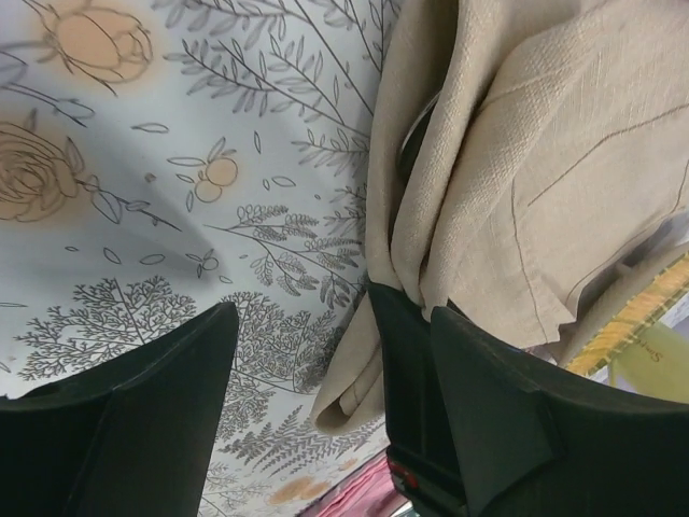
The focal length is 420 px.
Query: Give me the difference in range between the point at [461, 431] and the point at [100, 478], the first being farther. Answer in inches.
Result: 1.9
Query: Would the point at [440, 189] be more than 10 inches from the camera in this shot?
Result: no
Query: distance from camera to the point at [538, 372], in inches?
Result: 3.4
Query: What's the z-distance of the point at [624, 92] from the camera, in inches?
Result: 7.6
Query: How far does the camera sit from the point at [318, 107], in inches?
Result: 5.1
